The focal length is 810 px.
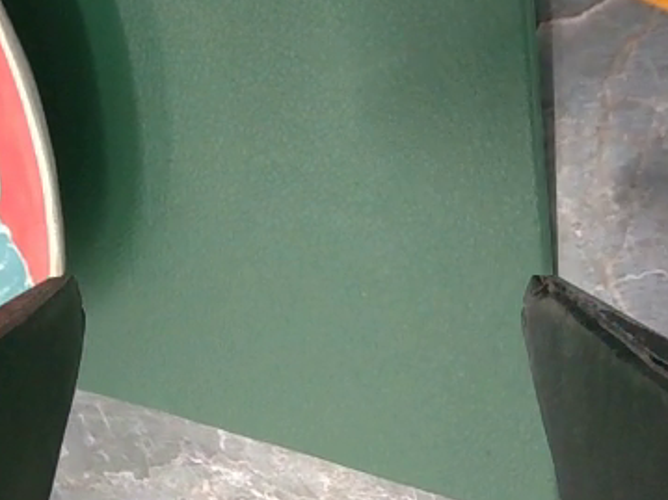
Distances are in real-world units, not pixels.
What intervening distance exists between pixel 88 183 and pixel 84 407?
111 millimetres

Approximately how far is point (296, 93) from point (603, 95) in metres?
0.071

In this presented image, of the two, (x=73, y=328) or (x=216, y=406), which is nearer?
(x=73, y=328)

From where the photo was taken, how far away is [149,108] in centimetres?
22.0

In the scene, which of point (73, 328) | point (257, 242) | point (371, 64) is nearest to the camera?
point (73, 328)

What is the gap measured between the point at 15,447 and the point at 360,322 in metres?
0.115

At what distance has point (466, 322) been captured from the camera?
199 mm

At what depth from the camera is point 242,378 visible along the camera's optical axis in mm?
256

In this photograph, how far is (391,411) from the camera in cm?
22.9

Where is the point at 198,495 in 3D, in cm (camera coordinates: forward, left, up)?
(30.5, 5.1, -9.2)

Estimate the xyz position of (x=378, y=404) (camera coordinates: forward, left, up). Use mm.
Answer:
(230, -12, -43)

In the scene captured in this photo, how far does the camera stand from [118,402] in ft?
0.997

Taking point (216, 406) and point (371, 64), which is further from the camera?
point (216, 406)

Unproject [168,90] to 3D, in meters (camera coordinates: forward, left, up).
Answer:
(0.213, 0.045, 0.043)

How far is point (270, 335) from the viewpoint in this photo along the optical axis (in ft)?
0.783

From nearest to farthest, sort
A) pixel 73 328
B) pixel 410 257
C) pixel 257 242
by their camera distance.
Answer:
pixel 73 328 < pixel 410 257 < pixel 257 242

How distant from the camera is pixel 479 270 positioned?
0.622ft

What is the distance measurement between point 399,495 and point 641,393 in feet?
0.515

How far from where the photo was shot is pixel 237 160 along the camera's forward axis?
213 millimetres

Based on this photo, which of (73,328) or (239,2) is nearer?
(73,328)

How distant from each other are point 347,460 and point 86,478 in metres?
0.150

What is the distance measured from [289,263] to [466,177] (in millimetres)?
62

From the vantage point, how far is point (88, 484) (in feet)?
1.142
